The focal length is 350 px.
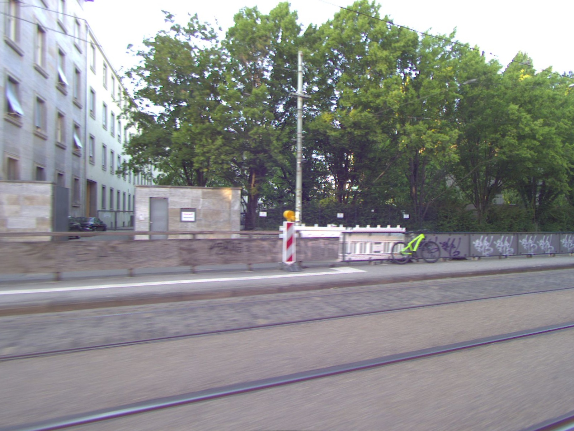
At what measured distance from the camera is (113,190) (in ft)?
139

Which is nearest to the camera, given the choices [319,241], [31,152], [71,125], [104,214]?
[319,241]

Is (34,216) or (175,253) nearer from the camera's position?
(175,253)

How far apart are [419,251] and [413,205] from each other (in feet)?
47.7

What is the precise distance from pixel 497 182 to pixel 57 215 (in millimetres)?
28993

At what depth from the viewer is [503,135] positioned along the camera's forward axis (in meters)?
20.8

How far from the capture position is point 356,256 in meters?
10.5

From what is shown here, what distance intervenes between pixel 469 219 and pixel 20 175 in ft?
98.1

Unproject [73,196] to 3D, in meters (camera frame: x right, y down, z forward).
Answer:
(-17.60, -1.50, 29.19)

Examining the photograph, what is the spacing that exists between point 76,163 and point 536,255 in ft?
105

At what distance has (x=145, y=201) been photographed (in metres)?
19.4

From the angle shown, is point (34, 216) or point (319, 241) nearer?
point (319, 241)

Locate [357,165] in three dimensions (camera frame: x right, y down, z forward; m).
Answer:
(5.02, -3.44, 25.30)

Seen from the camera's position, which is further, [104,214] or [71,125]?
[104,214]

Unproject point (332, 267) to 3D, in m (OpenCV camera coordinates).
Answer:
(1.17, 1.28, 9.01)

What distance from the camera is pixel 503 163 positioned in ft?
79.6

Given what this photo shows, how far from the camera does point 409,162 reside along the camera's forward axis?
24293mm

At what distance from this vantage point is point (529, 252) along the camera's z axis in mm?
13577

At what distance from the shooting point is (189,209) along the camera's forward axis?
65.8ft

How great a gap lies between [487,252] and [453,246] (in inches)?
96.2

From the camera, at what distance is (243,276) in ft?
26.1

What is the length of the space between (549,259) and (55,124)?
30.7m

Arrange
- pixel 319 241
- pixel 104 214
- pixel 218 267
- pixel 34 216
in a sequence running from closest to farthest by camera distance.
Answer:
pixel 218 267 < pixel 319 241 < pixel 34 216 < pixel 104 214
